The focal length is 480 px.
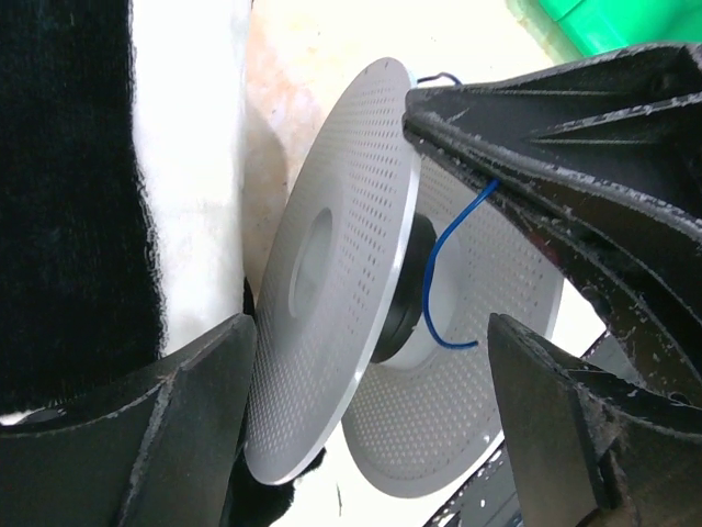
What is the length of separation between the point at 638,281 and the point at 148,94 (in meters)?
0.151

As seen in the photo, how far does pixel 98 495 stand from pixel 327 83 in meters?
0.315

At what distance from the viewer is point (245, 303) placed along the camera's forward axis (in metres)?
0.287

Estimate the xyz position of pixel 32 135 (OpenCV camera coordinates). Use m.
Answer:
(-0.085, -0.034, 0.129)

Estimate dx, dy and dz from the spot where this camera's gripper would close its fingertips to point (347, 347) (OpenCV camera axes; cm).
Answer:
(-0.7, 0.7, 0.2)

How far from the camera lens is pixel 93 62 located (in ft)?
0.447

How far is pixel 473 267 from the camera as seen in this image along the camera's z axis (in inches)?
8.03

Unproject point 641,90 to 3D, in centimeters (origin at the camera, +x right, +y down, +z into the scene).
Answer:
(8.6, -5.1, 13.5)

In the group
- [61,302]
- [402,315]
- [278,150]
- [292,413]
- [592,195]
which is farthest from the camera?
[278,150]

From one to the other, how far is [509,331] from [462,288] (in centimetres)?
8.4

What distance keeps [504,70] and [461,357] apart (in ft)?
0.940

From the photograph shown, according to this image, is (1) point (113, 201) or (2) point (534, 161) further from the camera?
(1) point (113, 201)

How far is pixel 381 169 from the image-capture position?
0.163 m

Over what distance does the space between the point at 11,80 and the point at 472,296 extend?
0.561 feet

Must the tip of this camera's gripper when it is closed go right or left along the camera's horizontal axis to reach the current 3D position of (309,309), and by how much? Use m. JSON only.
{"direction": "left", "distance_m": 0.023}

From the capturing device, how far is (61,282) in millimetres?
139

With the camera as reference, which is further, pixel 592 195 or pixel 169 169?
pixel 169 169

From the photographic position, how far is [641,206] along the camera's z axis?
0.341ft

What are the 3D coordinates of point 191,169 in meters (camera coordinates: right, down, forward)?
(-0.055, -0.033, 0.166)

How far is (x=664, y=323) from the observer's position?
11.2 cm

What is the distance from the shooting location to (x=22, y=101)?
12.7cm

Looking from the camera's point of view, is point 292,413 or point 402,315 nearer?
point 292,413

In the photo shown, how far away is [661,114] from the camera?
0.120 meters

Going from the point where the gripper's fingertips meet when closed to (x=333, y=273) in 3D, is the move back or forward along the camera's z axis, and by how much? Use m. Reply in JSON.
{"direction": "forward", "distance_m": 0.028}

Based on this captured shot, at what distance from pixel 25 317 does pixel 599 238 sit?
158mm

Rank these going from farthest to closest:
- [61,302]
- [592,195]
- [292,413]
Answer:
[292,413] → [61,302] → [592,195]

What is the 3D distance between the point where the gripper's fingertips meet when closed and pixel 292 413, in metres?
0.053
